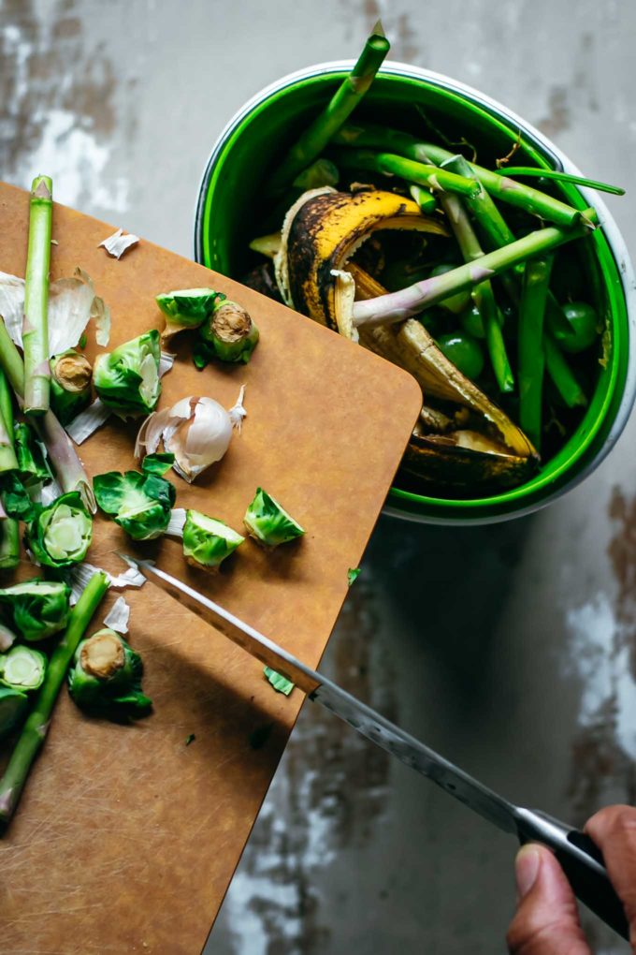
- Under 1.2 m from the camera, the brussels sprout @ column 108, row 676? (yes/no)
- yes
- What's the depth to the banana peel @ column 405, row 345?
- 0.598 m
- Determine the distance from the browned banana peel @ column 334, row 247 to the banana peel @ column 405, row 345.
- 0.056 m
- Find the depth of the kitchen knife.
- 0.522 m
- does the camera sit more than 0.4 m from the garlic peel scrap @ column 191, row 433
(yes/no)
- yes
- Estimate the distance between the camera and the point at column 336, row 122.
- 0.610 m
